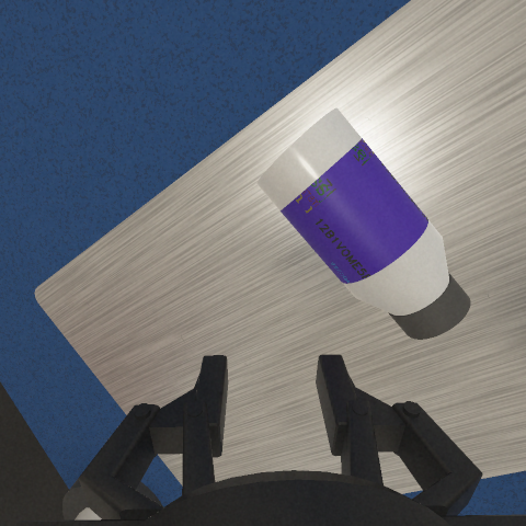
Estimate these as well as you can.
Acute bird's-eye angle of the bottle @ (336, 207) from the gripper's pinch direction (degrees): 47 degrees
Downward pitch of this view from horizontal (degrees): 67 degrees
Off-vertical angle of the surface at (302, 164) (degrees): 89 degrees
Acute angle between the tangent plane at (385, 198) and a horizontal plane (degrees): 41 degrees
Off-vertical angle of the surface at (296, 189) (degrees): 70 degrees
